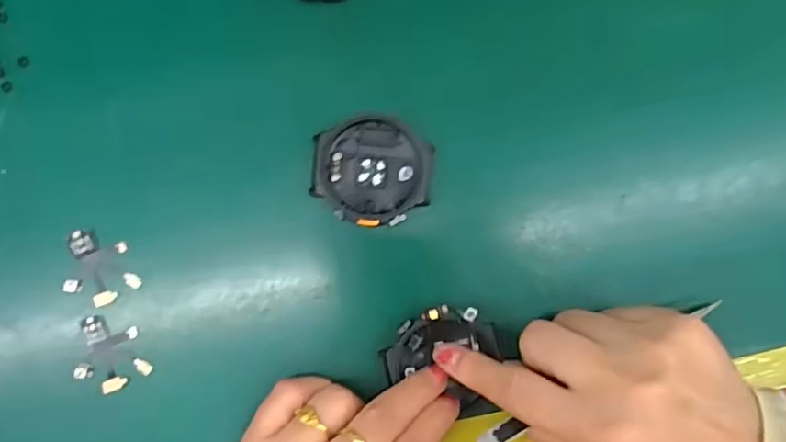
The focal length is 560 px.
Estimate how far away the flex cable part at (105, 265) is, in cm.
25.8
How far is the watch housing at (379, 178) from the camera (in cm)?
25.7
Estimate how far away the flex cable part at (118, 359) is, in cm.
25.9
